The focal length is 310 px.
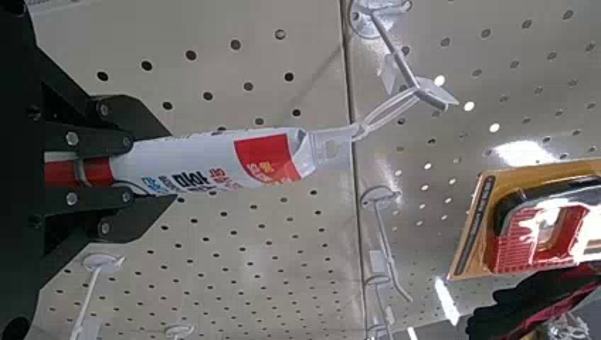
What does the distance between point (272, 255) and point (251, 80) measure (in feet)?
0.669

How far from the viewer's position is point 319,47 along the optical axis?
202 millimetres

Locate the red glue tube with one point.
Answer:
(234, 160)

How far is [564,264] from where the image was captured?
0.259 m

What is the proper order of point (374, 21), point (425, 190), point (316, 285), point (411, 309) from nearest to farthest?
point (374, 21) < point (425, 190) < point (316, 285) < point (411, 309)

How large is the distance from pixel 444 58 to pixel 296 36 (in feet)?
0.355

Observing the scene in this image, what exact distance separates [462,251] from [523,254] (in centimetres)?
4.8

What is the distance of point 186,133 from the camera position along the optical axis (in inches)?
8.99

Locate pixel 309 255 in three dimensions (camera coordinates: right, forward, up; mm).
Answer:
(8, 353, -94)

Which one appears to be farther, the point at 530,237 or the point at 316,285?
the point at 316,285

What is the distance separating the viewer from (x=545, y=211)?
22.5 cm

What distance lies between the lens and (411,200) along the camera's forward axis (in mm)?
317

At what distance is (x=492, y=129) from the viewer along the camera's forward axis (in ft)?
0.887

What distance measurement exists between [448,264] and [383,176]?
22.0 cm

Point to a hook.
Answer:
(404, 71)

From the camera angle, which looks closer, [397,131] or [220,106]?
[220,106]

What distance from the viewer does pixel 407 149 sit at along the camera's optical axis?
0.271m

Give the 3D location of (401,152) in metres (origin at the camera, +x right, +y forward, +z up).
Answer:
(0.088, 0.272, 0.019)

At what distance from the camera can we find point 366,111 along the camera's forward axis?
0.785 feet
